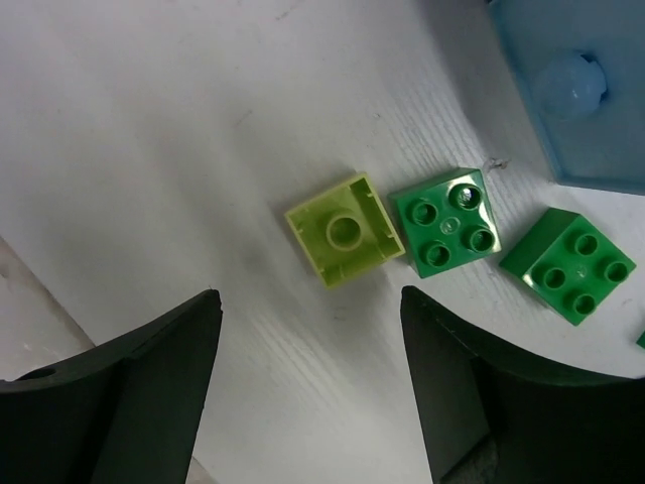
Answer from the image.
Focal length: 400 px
Prompt: Looking through the camera, how would the light blue plastic bin at pixel (615, 151) have to move, left/right, up/down and forward/back, to end up at the dark green four-stud brick at pixel (445, 222)? (Unit: cm) Roughly is fine.
Response: left 4 cm / down 2 cm / forward 2 cm

Prompt: Across the image, toward the lime-green square plastic brick at pixel (344, 230), which way does the light blue plastic bin at pixel (615, 151) need to go? Left or right?
Response: left

Prompt: The lime-green square plastic brick at pixel (344, 230) doesn't move. Which direction in the frame, up or down, does the light blue plastic bin at pixel (615, 151) have to travel to reach it?
Response: down

